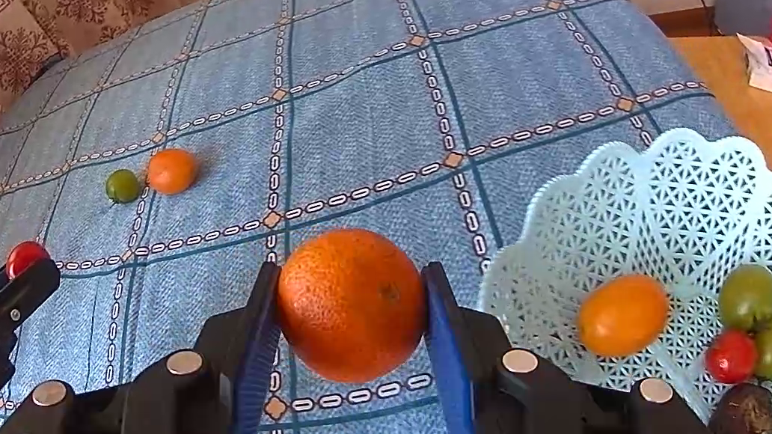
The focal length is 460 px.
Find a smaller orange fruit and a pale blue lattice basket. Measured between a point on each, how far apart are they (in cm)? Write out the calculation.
Smaller orange fruit: at (172, 168), depth ~ 34.0 cm
Pale blue lattice basket: at (687, 209), depth ~ 18.7 cm
Offset in the image plane ~ 31.0 cm
Depth offset = 34.0 - 18.7 = 15.3 cm
Distance = sqrt(offset in the image plane**2 + depth offset**2) = sqrt(31.0**2 + 15.3**2) = 34.6 cm
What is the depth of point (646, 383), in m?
0.066
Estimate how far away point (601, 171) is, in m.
0.188
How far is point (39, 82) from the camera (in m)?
0.625
